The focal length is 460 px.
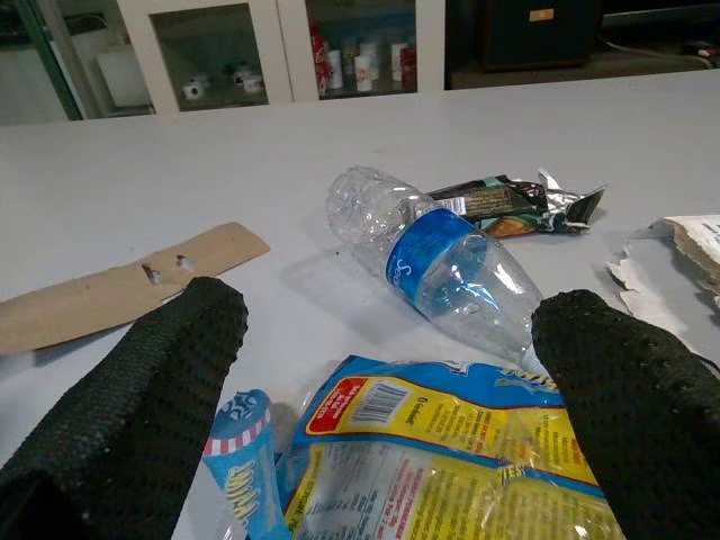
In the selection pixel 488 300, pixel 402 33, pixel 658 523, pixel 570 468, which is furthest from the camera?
pixel 402 33

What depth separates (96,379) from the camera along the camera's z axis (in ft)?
0.204

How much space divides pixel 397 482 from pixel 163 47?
3.670 ft

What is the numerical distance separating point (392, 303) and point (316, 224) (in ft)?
0.340

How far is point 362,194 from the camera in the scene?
0.248 m

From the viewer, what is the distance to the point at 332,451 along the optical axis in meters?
0.145

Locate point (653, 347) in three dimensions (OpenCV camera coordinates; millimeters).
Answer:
(46, 13, 70)

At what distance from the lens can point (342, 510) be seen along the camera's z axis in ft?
0.415

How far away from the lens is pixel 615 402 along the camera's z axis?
0.074m

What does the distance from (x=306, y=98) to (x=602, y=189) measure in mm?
854

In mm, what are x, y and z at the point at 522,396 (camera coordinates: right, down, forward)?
(58, 46, 158)

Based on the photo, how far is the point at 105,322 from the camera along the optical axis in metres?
0.248

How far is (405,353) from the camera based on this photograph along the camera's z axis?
0.712ft

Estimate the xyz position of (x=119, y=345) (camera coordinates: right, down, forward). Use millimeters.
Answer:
(-36, 12, 69)

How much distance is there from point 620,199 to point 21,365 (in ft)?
1.232

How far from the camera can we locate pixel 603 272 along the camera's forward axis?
25.1cm

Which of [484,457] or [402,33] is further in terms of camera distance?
[402,33]

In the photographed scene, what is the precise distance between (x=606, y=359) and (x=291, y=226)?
269 mm

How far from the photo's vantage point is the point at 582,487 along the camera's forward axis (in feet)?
0.396

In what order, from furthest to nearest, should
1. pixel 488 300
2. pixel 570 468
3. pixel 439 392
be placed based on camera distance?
pixel 488 300 → pixel 439 392 → pixel 570 468

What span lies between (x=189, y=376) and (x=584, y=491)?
10.8cm

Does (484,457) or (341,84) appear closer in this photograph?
(484,457)

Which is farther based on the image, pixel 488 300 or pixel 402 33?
pixel 402 33
